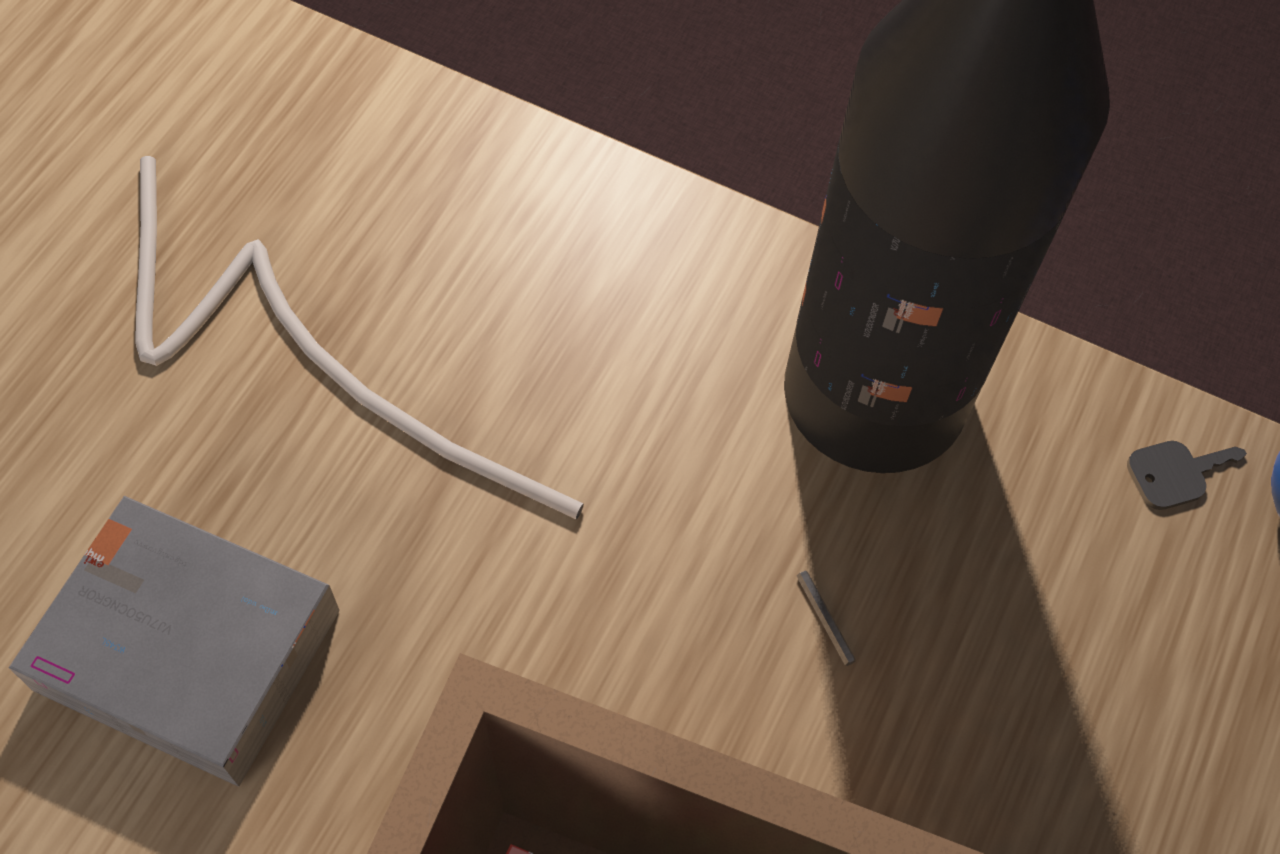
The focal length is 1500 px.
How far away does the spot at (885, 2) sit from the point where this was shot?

1936 millimetres

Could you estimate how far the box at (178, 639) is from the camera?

524 millimetres

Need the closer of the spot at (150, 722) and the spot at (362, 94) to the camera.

the spot at (150, 722)

